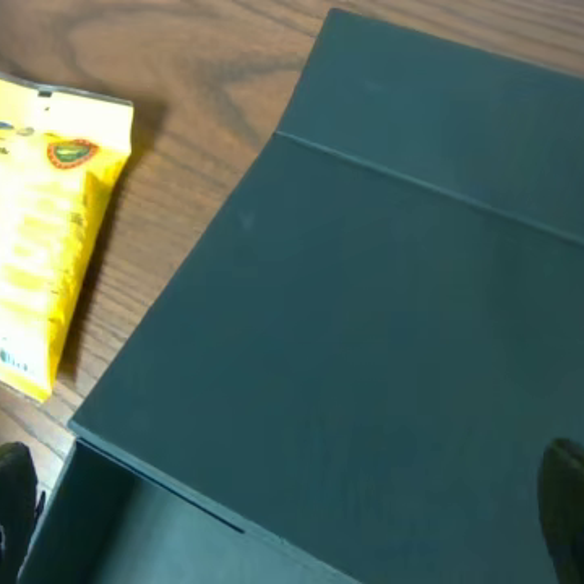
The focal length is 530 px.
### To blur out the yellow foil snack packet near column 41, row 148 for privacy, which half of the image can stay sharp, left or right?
right

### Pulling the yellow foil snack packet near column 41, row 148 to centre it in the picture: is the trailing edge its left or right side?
left

